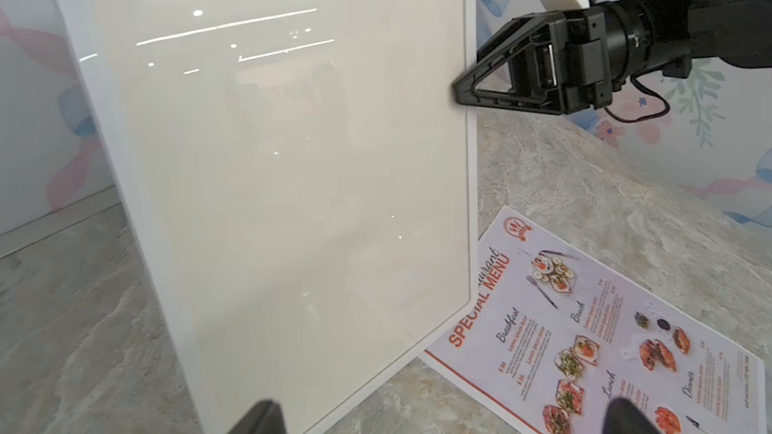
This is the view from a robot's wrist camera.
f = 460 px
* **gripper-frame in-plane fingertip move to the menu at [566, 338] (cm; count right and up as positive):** 11, -25
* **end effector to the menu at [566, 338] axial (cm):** 25
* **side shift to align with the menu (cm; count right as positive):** 11
